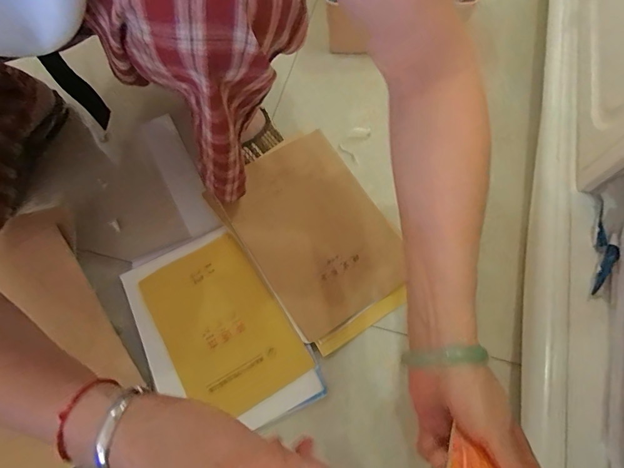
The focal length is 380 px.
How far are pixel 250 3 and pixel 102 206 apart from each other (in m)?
0.449

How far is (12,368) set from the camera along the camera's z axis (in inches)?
8.69

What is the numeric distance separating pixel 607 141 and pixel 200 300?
504mm

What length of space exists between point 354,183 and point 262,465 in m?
0.405

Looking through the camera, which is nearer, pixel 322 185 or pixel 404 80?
pixel 404 80

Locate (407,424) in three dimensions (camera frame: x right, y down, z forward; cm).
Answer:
(11.7, 23.2, 46.0)

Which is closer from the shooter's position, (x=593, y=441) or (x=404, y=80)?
(x=404, y=80)

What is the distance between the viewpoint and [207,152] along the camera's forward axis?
14.60 inches

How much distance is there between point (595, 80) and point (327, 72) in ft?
1.301

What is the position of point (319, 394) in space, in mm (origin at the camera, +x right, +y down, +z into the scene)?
(9, 189, 445)

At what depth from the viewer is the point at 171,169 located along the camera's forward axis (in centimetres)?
58.7

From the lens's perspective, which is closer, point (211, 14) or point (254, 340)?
point (211, 14)

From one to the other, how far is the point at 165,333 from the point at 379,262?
29.1 centimetres

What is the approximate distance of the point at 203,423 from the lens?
208mm

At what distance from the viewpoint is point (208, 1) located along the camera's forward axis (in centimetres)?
20.4

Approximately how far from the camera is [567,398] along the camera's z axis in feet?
1.164

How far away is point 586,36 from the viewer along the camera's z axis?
0.490 meters

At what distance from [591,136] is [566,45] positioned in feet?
0.634

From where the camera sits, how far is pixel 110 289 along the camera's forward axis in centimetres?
50.3

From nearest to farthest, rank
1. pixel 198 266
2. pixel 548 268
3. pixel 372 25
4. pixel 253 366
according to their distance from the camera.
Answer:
pixel 372 25 → pixel 548 268 → pixel 253 366 → pixel 198 266

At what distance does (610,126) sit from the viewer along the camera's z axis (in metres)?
0.396

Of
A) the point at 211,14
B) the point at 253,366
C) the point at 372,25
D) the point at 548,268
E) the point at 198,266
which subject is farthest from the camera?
the point at 198,266

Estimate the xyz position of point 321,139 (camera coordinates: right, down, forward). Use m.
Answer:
(0.015, -0.141, 0.566)
